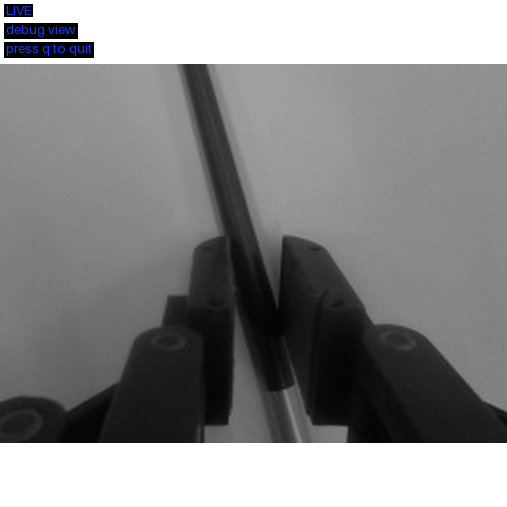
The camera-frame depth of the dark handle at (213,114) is 109 millimetres.
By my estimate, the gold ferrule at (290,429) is 97 millimetres from the camera.
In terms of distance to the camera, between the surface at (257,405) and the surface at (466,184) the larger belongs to the surface at (466,184).
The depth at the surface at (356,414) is 72 millimetres.
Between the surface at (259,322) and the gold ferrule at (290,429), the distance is 25 millimetres.
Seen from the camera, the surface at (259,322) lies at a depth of 95 millimetres.
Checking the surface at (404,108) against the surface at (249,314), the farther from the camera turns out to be the surface at (404,108).
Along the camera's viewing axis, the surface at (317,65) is 114 millimetres out.
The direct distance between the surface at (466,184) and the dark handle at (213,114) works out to 70 millimetres.
